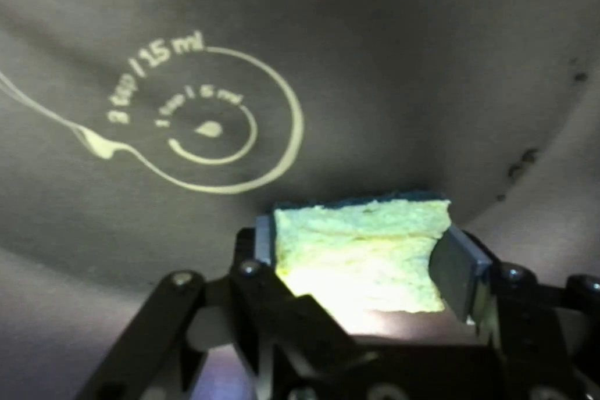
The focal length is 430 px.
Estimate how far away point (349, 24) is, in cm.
11.3
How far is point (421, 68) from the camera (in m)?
0.124
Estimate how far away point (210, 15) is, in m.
0.111
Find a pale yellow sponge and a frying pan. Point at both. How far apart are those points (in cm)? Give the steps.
Pale yellow sponge: at (353, 249), depth ≈ 15.5 cm
Frying pan: at (454, 88), depth ≈ 12.9 cm
Offset across the image ≈ 5.8 cm
Depth offset = 15.5 − 12.9 = 2.6 cm
Straight-line distance = √(offset across the image² + depth offset²) = √(5.8² + 2.6²) = 6.4 cm
